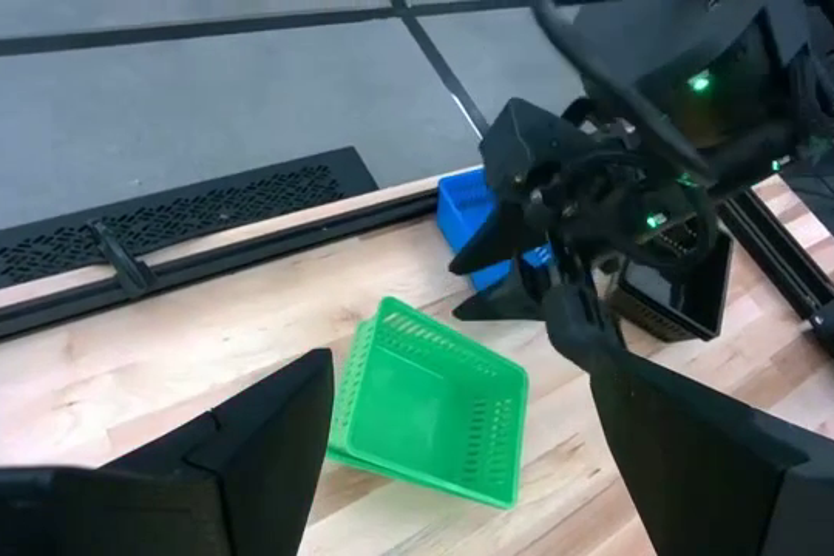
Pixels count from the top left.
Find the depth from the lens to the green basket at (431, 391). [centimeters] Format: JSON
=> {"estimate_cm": 44.4}
